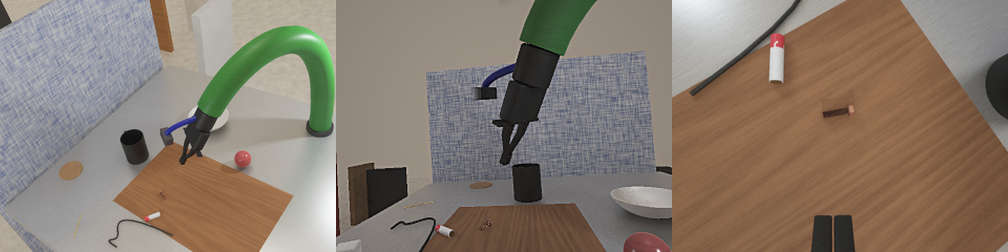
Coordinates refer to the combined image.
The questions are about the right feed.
distance camera the battery @ (776, 59)
Answer in millimetres. Digits only.

257

Judging from the image, how far is the battery @ (776, 59) from the bolt @ (840, 112)? Answer in millimetres. Digits only.

84

Depth reading at the bolt @ (840, 112)? Answer in millimetres. Digits only.

262

Could you estimate how far the spot at pixel (795, 144) is from the camera? Answer in millimetres. Digits only.

261

Is distance camera to the spot at pixel (982, 195) smaller than 100 mm?

No

Camera-to-spot at pixel (775, 213) range? Answer in millimetres. Digits only.

250

Camera distance of the spot at pixel (748, 82)? Answer in millimetres. Digits only.

265

